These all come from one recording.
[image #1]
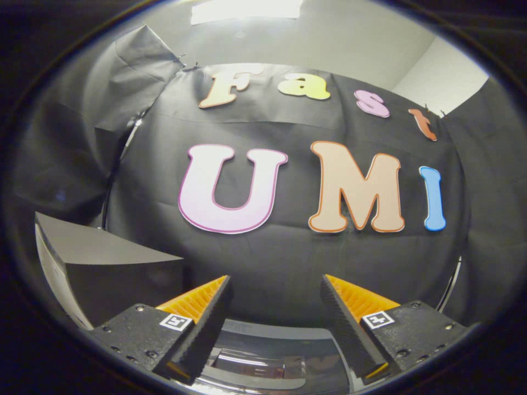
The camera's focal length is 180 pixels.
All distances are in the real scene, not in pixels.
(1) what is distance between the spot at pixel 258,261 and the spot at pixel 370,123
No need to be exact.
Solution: 27 inches
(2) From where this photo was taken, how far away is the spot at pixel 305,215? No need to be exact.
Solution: 17 inches
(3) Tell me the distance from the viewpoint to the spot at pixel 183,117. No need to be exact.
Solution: 22 inches
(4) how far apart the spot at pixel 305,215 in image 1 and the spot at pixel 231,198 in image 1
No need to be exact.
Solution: 8 inches
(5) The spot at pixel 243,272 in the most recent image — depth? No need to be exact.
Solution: 16 inches
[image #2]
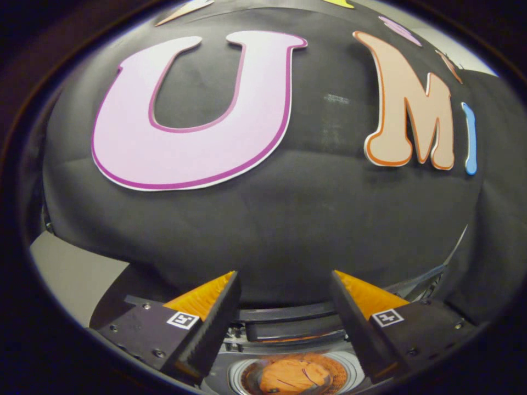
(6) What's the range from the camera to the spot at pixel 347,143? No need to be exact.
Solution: 11 inches
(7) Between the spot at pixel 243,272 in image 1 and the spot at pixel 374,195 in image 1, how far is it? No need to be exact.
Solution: 17 inches
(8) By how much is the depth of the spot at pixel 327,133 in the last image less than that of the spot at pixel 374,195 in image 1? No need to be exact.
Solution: 7 inches
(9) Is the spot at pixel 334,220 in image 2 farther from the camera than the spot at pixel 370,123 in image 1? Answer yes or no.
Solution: No
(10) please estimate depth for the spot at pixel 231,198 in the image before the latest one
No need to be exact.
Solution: 18 inches
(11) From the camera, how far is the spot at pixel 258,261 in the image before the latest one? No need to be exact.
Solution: 16 inches
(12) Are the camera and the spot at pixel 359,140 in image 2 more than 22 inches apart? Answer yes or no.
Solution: No
